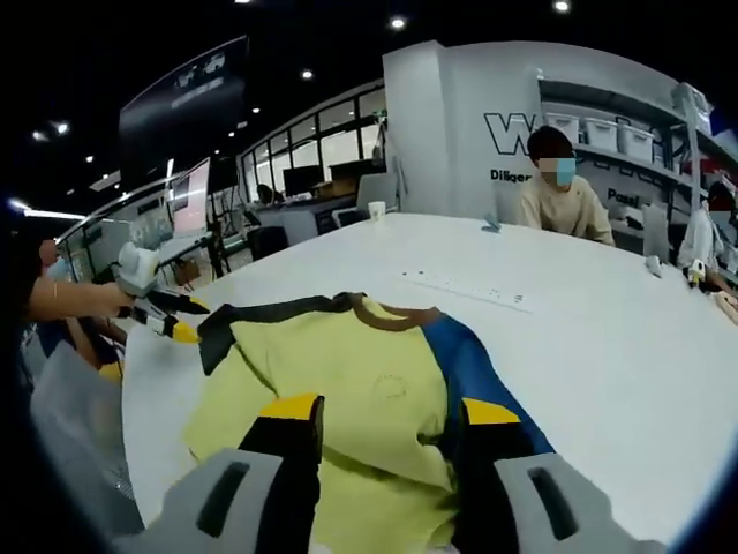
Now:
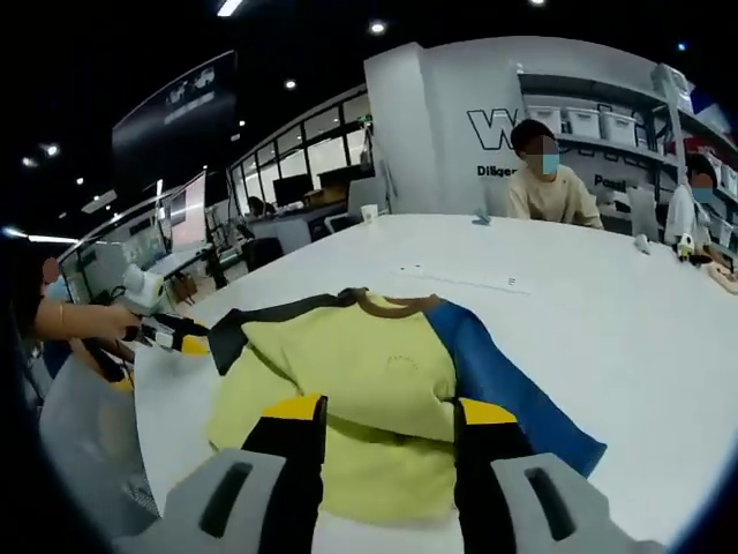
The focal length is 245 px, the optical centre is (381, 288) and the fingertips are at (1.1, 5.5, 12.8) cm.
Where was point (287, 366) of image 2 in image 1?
[270, 374]
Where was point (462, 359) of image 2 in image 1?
[457, 385]
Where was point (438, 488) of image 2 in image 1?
[415, 528]
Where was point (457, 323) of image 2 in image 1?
[455, 343]
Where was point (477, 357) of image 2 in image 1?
[474, 383]
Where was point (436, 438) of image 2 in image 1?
[416, 478]
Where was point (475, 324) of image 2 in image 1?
[475, 346]
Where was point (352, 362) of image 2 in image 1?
[339, 377]
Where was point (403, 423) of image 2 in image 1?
[383, 456]
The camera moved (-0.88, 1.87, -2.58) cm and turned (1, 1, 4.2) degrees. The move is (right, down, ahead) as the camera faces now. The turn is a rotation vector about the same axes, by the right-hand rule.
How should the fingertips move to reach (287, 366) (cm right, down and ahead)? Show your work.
In image 1: (270, 374)
Lens distortion: too large to triangulate
Depth ≈ 27.1 cm
Right of the camera ≈ -11.4 cm
Down from the camera ≈ 9.4 cm
Offset = (right, down, depth) - fingertips = (-11.4, 9.4, 27.1) - (1.1, 5.5, 12.8) = (-12.5, 3.9, 14.3) cm
Is that point where the fingertips would close? no
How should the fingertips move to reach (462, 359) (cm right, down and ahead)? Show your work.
In image 1: (457, 385)
Lens distortion: too large to triangulate
Depth ≈ 24.1 cm
Right of the camera ≈ 8.6 cm
Down from the camera ≈ 7.5 cm
Offset = (right, down, depth) - fingertips = (8.6, 7.5, 24.1) - (1.1, 5.5, 12.8) = (7.5, 2.0, 11.3) cm
Is that point where the fingertips would close? no
